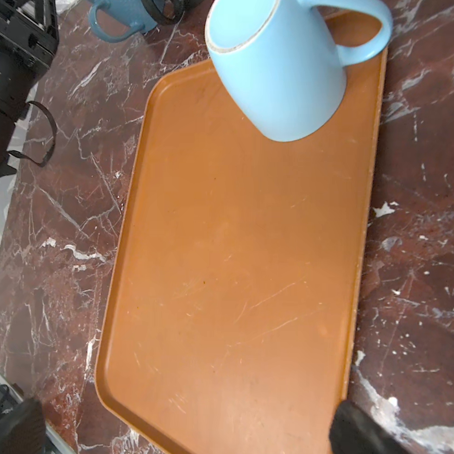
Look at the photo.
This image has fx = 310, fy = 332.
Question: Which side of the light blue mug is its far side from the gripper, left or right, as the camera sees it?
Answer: right

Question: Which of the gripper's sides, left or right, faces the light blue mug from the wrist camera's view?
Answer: right

